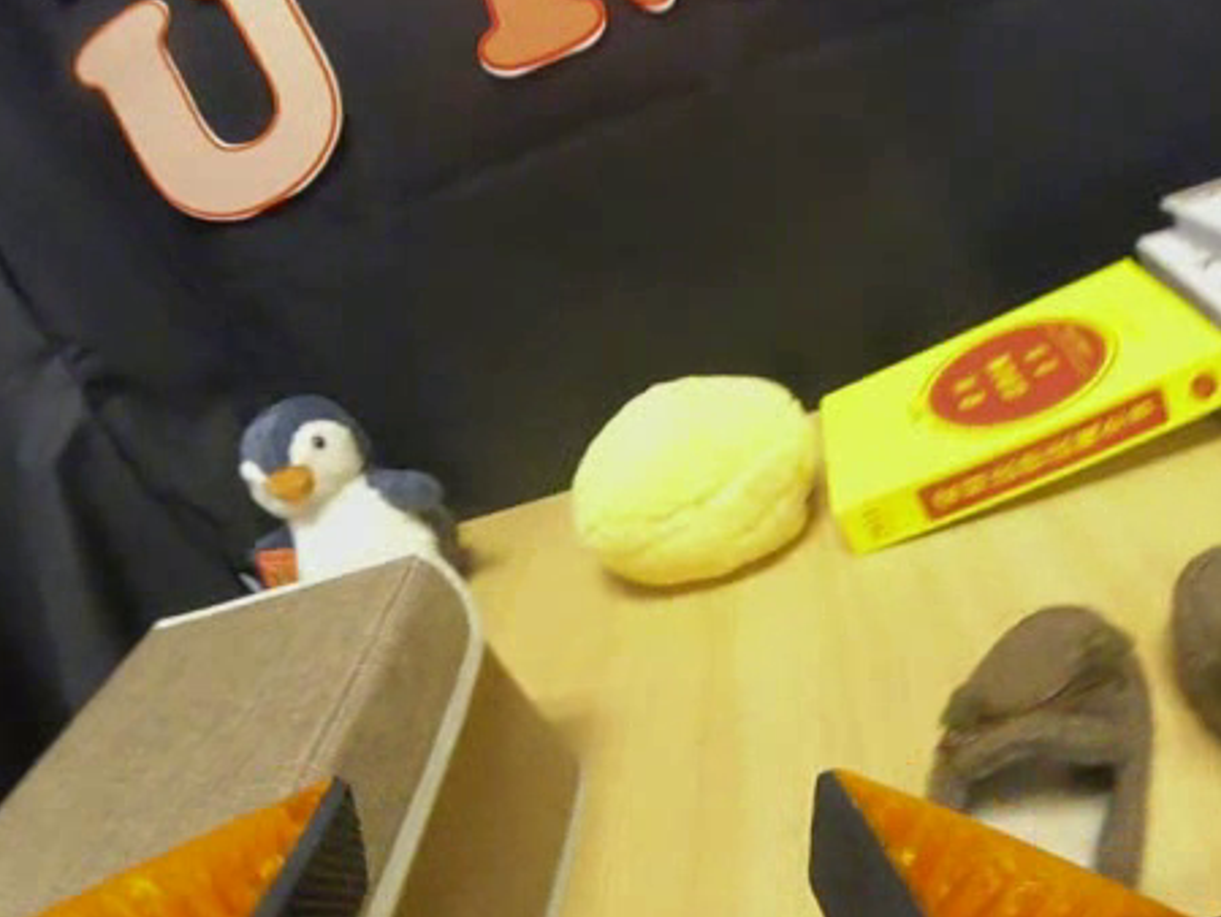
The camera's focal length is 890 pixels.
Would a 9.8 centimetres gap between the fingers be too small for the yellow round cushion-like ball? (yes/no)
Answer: yes
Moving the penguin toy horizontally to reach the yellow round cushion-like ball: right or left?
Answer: right
